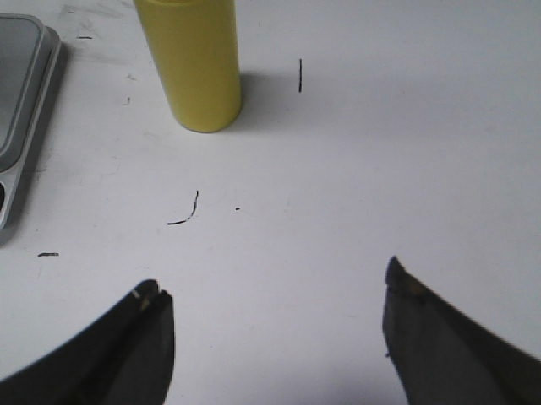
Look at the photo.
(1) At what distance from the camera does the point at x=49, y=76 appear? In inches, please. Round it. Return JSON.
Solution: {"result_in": 14}
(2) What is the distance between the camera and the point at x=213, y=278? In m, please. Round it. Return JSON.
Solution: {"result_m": 0.32}
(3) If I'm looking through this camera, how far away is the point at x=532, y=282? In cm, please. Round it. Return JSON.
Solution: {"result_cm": 32}
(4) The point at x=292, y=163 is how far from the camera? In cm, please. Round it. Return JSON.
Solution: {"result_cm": 36}
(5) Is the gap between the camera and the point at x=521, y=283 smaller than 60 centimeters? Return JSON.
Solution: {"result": true}
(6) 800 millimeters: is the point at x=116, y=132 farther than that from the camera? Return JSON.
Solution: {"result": false}
